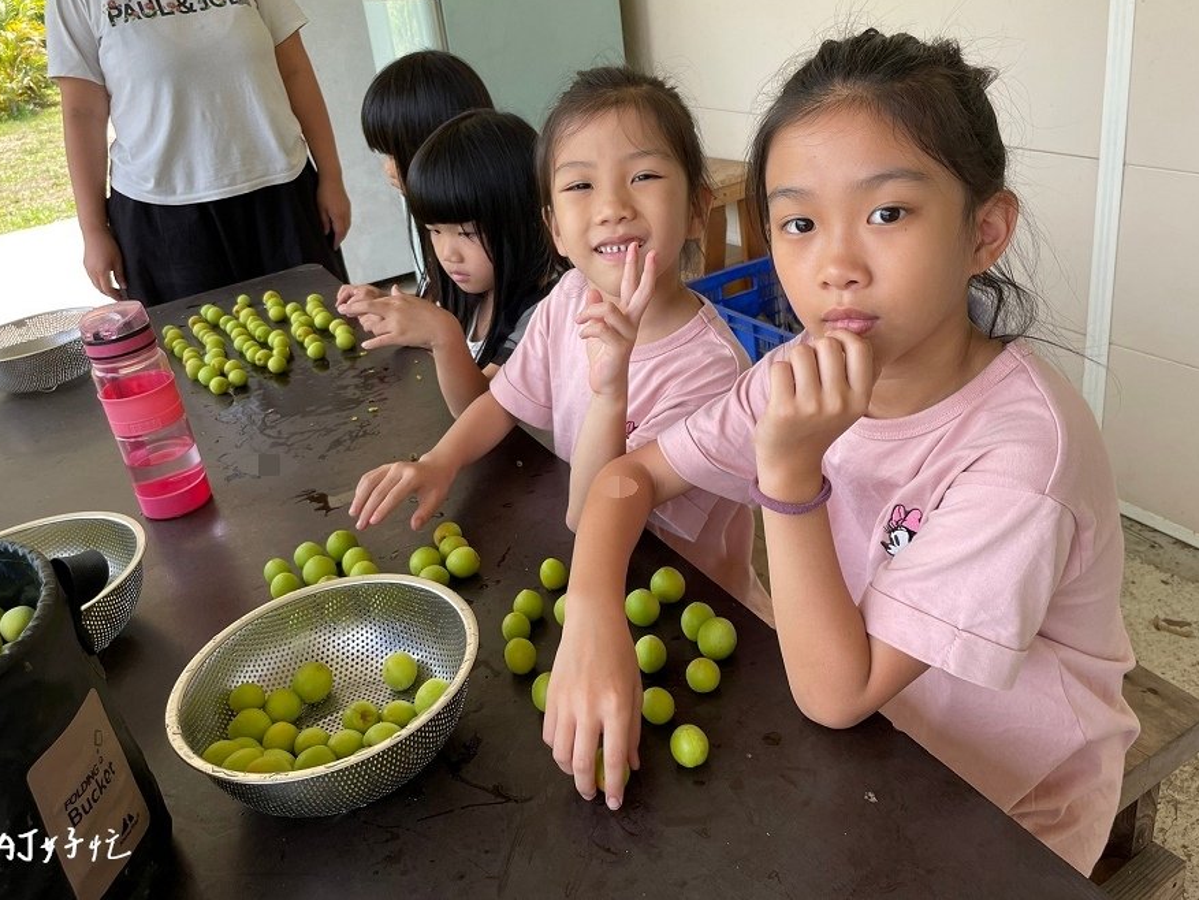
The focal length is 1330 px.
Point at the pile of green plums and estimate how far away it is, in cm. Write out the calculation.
Position in the image: (315, 744)
Edges: (205, 750), (449, 684)
Size in pixels = √((449 − 205)² + (750 − 684)²) = 253 px
Real size ≈ 16.7 cm
Depth = focal length × real size ÷ size in pixels = 1330 × 16.7 ÷ 253 = 87.8 cm
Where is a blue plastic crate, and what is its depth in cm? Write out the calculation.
Position in the image: (751, 305)
Edges: (721, 271), (784, 341)
Size in pixels = √((784 − 721)² + (341 − 271)²) = 94 px
Real size ≈ 15.8 cm
Depth = focal length × real size ÷ size in pixels = 1330 × 15.8 ÷ 94 = 223.6 cm
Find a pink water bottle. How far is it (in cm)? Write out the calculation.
Position in the image: (144, 411)
Edges: (105, 307), (182, 514)
Size in pixels = √((182 − 105)² + (514 − 307)²) = 221 px
Real size ≈ 20.5 cm
Depth = focal length × real size ÷ size in pixels = 1330 × 20.5 ÷ 221 = 123.4 cm
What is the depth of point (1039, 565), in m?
0.871
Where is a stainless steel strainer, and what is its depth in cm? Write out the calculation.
Position in the image: (357, 676)
Edges: (177, 752), (475, 621)
Size in pixels = √((475 − 177)² + (752 − 621)²) = 326 px
Real size ≈ 23.0 cm
Depth = focal length × real size ÷ size in pixels = 1330 × 23.0 ÷ 326 = 93.8 cm
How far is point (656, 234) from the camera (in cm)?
123.9
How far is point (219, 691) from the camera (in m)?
0.918
